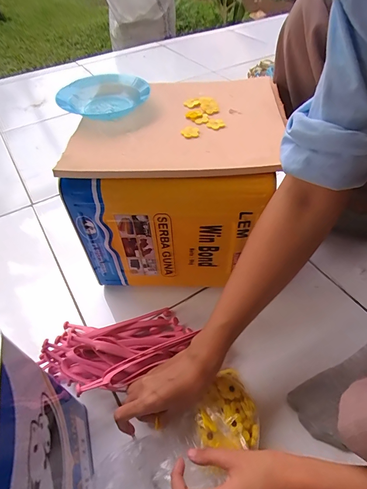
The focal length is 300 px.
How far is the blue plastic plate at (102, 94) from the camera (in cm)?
43.8
